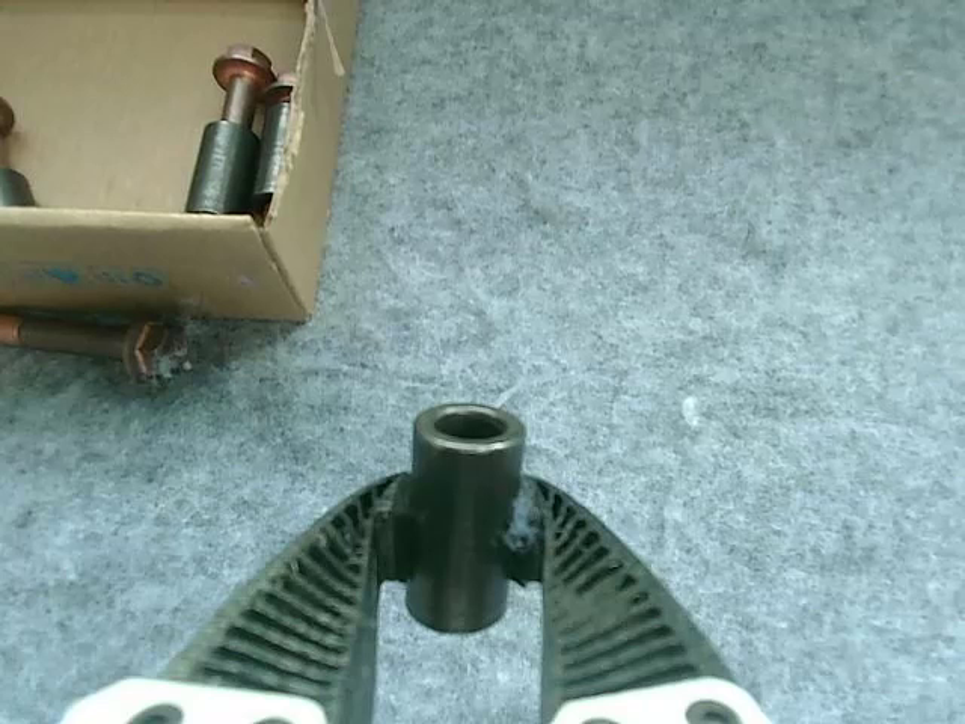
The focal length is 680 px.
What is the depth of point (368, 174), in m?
0.233
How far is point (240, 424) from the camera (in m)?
0.200
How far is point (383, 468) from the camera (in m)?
0.195
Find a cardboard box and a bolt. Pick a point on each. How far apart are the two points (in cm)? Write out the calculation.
Cardboard box: pixel (109, 83), depth ≈ 24.6 cm
Bolt: pixel (153, 347), depth ≈ 19.5 cm
Gap in the image plane ≈ 10.5 cm
Depth gap = 24.6 - 19.5 = 5.1 cm
Total distance = sqrt(gap in the image plane^2 + depth gap^2) = sqrt(10.5^2 + 5.1^2) = 11.7 cm
